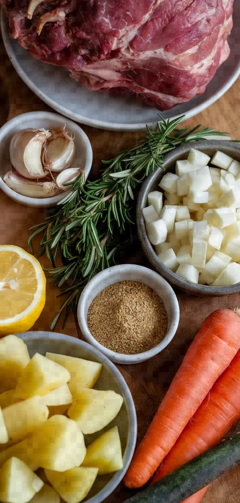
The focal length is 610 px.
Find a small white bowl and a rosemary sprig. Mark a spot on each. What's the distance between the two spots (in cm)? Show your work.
Small white bowl: at (131, 276), depth: about 46.8 cm
Rosemary sprig: at (103, 212), depth: about 48.9 cm
Offset across the image: about 5.5 cm
Depth offset = 48.9 - 46.8 = 2.1 cm
Straight-line distance = sqrt(offset across the image^2 + depth offset^2) = sqrt(5.5^2 + 2.1^2) = 5.9 cm
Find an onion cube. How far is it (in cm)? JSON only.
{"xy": [198, 253], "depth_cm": 46.1}
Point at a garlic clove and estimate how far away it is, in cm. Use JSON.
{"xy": [29, 186], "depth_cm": 47.8}
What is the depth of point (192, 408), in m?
0.453
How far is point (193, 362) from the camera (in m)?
0.459
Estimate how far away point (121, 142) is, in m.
0.520
